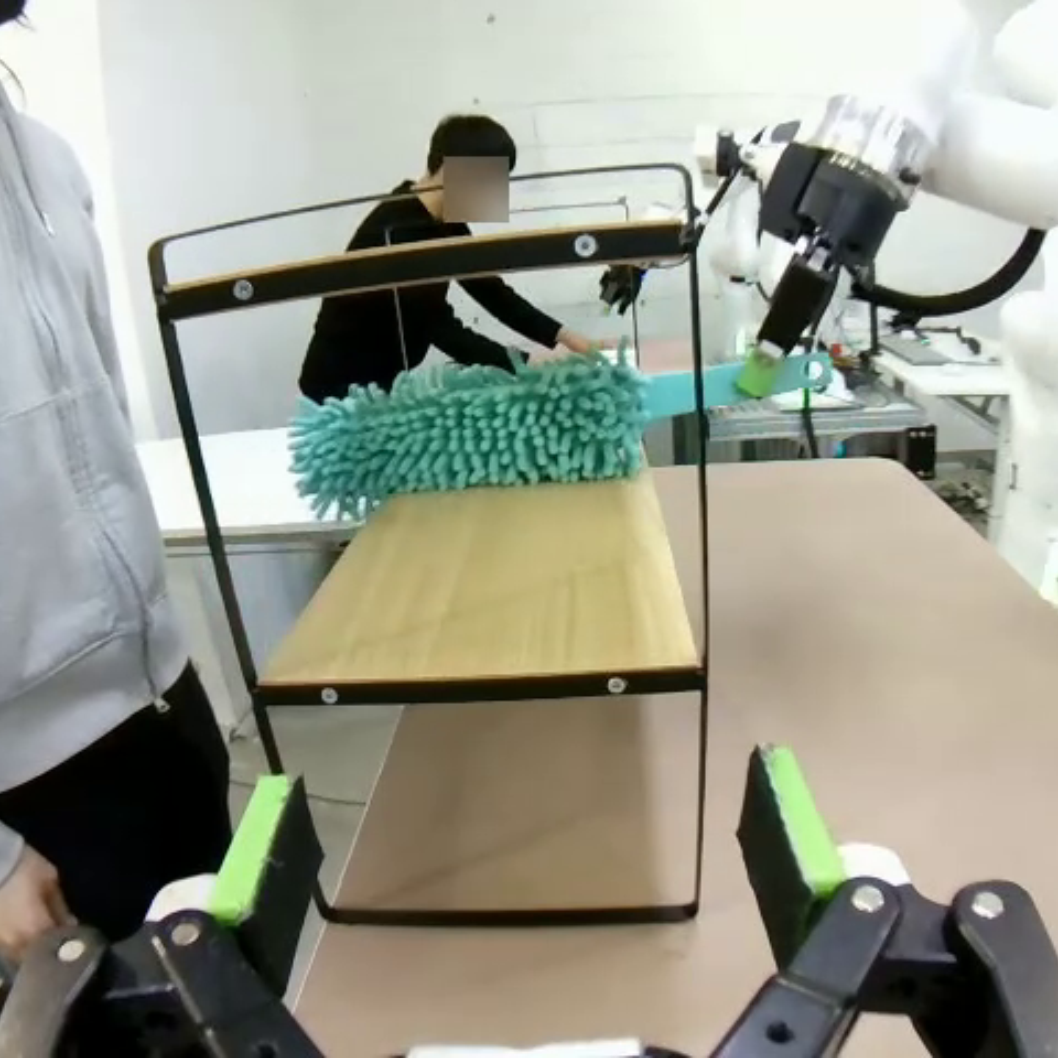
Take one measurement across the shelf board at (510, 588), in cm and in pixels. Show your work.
Real size ≈ 19.8 cm
Opposite edges: (314, 598), (677, 580)
Apparent size = √((677 - 314)² + (598 - 580)²) = 363 px
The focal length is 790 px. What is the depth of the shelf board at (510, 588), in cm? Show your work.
Distance = focal length · real size / apparent size = 790 · 19.8 / 363 = 43.1 cm
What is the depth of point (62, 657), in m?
0.504
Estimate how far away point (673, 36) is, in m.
2.717
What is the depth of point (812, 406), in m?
1.809
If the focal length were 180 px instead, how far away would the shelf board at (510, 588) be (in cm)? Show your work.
Distance = focal length · real size / apparent size = 180 · 19.8 / 363 = 9.8 cm
